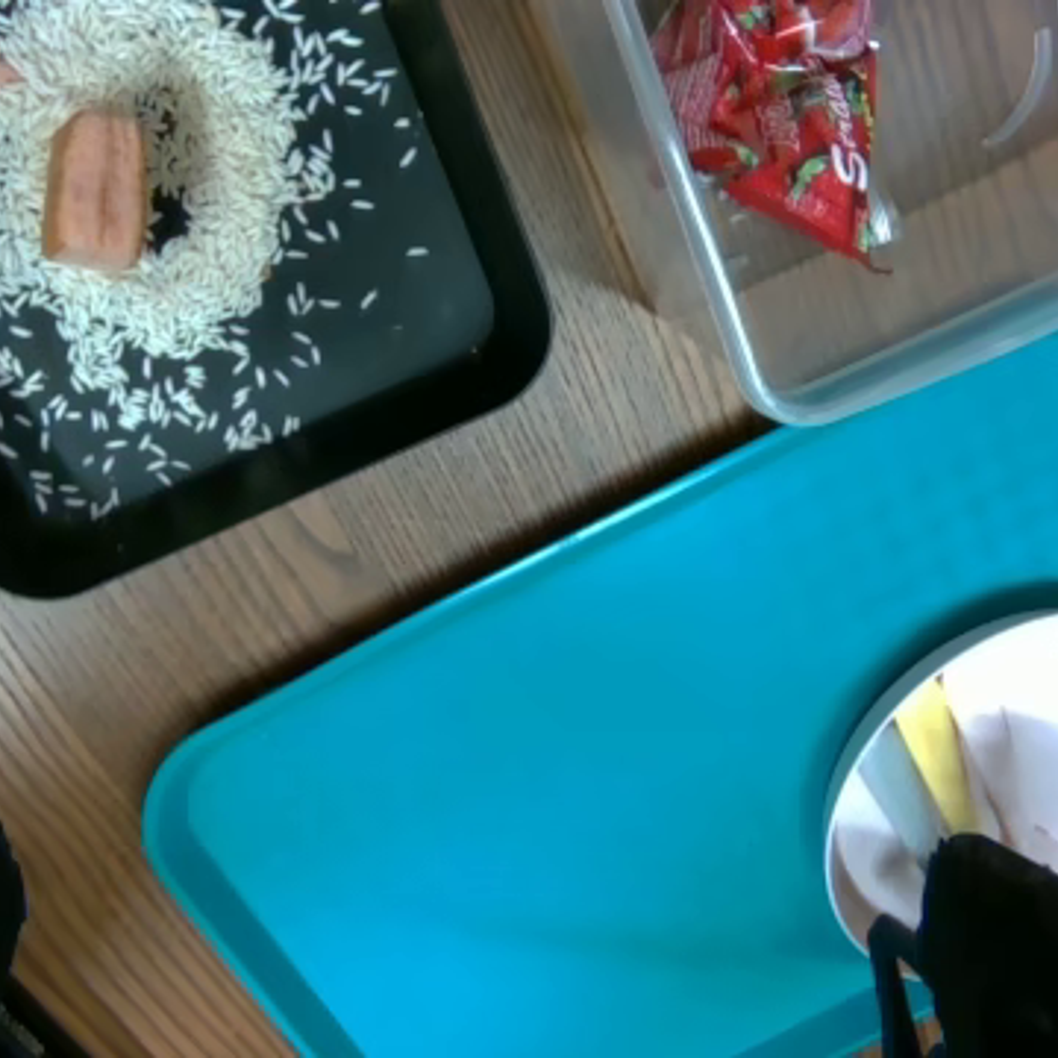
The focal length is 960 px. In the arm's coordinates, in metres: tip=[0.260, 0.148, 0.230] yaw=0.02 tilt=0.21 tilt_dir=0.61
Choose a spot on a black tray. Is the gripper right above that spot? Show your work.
Black tray: at (395, 392)
Spot straight below the gripper: (349, 397)
Error right in the picture ≈ 0.015 m
Error up in the picture ≈ 0.002 m
Picture right, in the arm's axes = (cos(yaw), sin(yaw)) = (cos(0.02), sin(0.02)) = (1.000, 0.020)
Picture up, in the arm's axes = (-sin(yaw), cos(yaw)) = (-0.020, 1.000)
Move = error right × picture right + error up × picture up = 0.015 × (1.000, 0.020) + 0.002 × (-0.020, 1.000) = (0.015, 0.002) m
Target = tip + move = (0.260, 0.148) + (0.015, 0.002) = (0.275, 0.150) m
Length of the move = √(0.015² + 0.002²) = 0.015 m
Lined up (within 0.02 m)? 0.015 < 0.02, so yes
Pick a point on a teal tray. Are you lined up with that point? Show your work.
Teal tray: at (486, 839)
Spot straight below the gripper: (349, 397)
Error right in the picture ≈ 0.049 m
Error up in the picture ≈ -0.181 m
Picture right, in the arm's axes = (cos(yaw), sin(yaw)) = (cos(0.02), sin(0.02)) = (1.000, 0.020)
Picture up, in the arm's axes = (-sin(yaw), cos(yaw)) = (-0.020, 1.000)
Move = error right × picture right + error up × picture up = 0.049 × (1.000, 0.020) + (-0.181) × (-0.020, 1.000) = (0.053, -0.180) m
Target = tip + move = (0.260, 0.148) + (0.053, -0.180) = (0.313, -0.032) m
Length of the move = √(0.053² + (-0.180)²) = 0.188 m
Lined up (within 0.02 m)? 0.188 ≥ 0.02, so no
